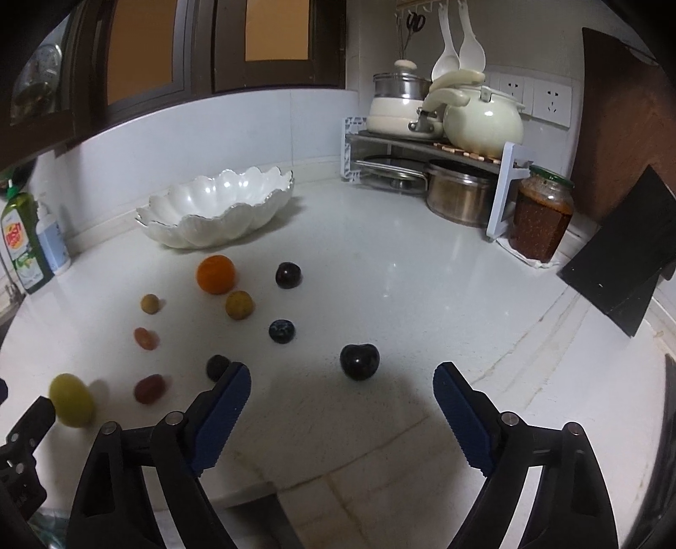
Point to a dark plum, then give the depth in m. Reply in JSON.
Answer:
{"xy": [359, 361], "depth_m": 0.180}

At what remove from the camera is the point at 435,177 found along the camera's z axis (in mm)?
418

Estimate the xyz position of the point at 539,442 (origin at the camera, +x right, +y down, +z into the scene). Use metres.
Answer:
(0.065, 0.050, 0.056)

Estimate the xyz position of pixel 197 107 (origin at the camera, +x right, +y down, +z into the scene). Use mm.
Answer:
(-307, -388, 387)

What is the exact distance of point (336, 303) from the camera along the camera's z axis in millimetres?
258

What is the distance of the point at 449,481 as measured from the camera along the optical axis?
121mm

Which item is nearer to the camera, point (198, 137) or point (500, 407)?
point (500, 407)

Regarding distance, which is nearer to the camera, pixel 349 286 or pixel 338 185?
pixel 349 286

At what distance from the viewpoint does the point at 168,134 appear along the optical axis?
1.272 feet

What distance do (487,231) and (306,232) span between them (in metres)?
0.285

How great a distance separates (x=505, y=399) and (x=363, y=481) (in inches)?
5.02

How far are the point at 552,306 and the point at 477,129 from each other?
297mm

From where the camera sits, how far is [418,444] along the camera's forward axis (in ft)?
0.478

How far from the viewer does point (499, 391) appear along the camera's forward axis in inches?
6.80

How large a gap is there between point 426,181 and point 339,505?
20.12 inches

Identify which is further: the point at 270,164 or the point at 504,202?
the point at 270,164

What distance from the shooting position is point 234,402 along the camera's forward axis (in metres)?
0.088

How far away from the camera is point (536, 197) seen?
0.284m
